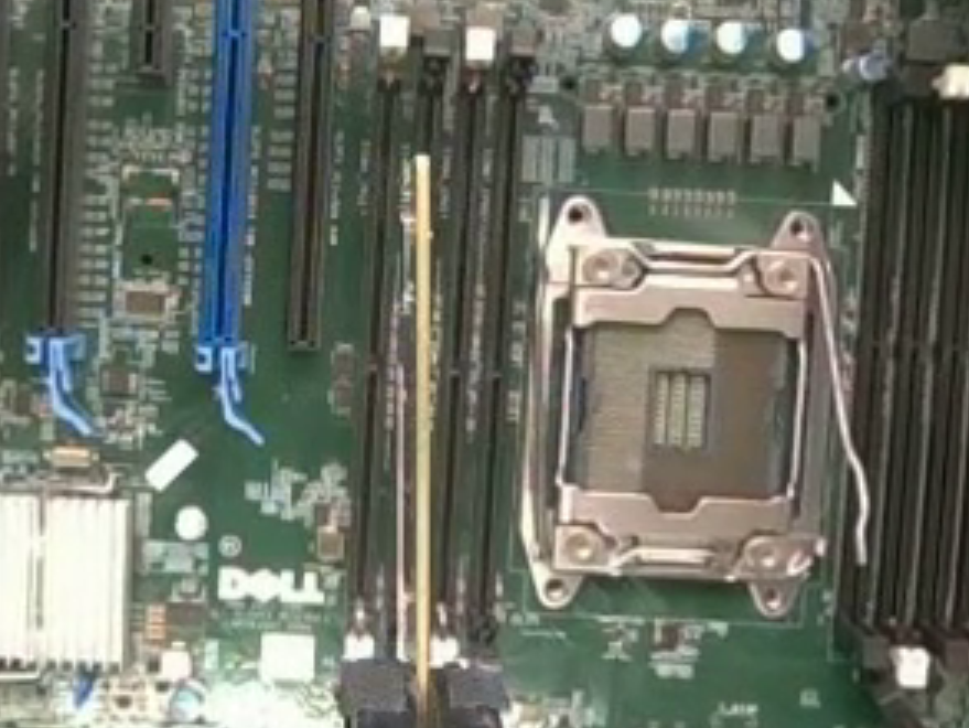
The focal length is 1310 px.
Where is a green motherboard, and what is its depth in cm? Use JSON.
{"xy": [633, 18], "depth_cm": 32.2}
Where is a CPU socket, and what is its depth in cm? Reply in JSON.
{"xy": [676, 405], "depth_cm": 32.6}
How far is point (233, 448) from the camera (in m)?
0.328
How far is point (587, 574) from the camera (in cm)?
32.9
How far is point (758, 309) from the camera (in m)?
0.323
